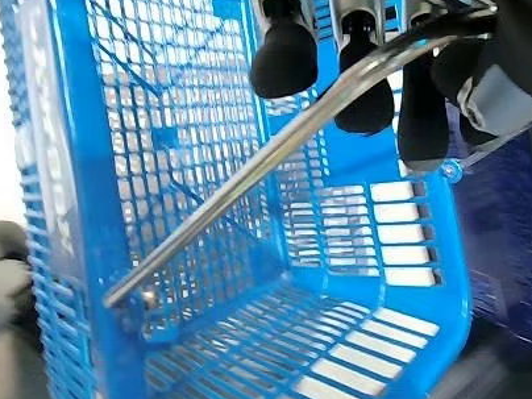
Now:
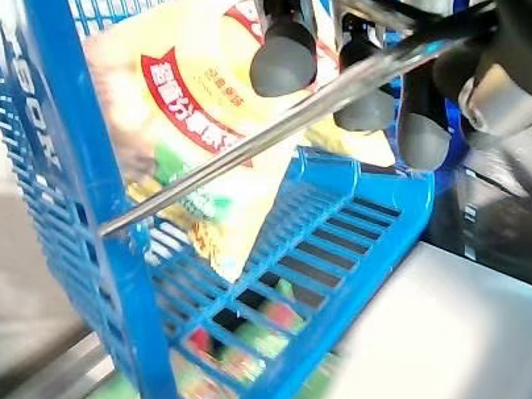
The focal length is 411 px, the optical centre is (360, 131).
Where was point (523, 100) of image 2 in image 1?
on the gripper
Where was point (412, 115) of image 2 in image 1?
moved
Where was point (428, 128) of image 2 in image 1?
moved
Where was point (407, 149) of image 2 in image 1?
moved
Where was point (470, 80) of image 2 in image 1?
on the gripper
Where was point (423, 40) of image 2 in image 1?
moved
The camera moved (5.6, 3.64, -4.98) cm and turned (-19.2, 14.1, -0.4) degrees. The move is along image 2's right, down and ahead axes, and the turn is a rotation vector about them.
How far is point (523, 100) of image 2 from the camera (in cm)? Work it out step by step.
Same point in image 1: it moves with the camera, so can't triangulate
Estimated depth ≈ 8.8 cm
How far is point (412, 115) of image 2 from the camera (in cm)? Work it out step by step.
Same point in image 1: it moved, so can't triangulate
Estimated depth ≈ 13.0 cm
